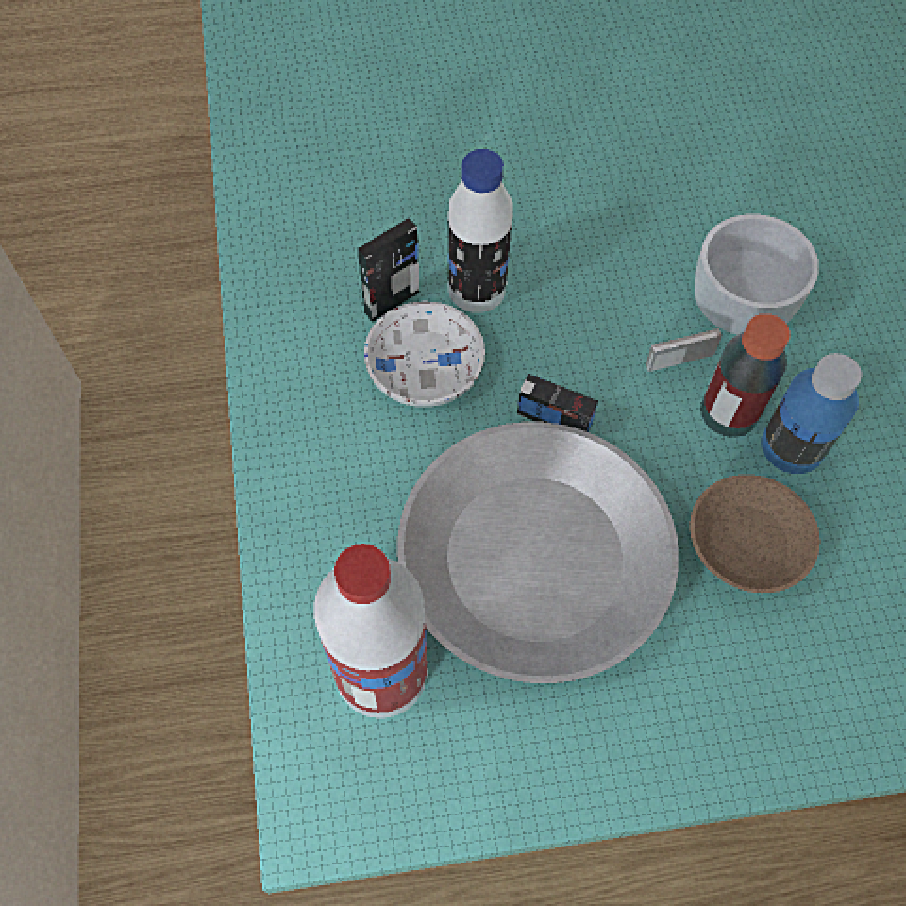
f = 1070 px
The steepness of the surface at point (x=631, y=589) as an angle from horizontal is 34 degrees.
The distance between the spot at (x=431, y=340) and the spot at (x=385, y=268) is 7.3 cm.
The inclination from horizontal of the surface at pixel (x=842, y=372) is 0 degrees.
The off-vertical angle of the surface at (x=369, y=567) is 90 degrees.
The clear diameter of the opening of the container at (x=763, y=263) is 8.4 cm.
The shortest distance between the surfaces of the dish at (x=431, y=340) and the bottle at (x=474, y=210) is 1.5 cm.
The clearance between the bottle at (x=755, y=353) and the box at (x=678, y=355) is 2.9 cm.
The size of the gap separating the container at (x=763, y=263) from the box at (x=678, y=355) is 1.9 cm.
